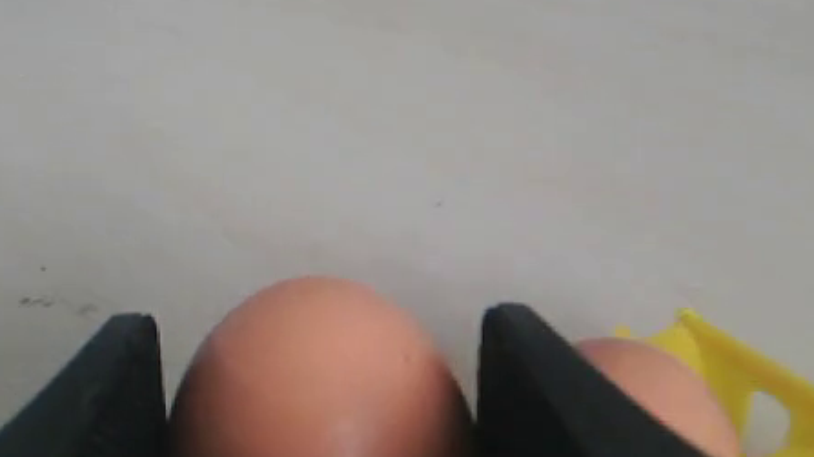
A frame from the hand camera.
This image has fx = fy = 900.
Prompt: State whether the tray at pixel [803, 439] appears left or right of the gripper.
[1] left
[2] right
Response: [2] right

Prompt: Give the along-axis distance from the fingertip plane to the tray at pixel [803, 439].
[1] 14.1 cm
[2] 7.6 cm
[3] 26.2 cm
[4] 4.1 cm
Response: [4] 4.1 cm

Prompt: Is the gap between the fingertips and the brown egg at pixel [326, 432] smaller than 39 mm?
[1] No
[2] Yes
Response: [2] Yes

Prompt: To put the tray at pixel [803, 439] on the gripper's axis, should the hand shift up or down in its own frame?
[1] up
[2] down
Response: [2] down

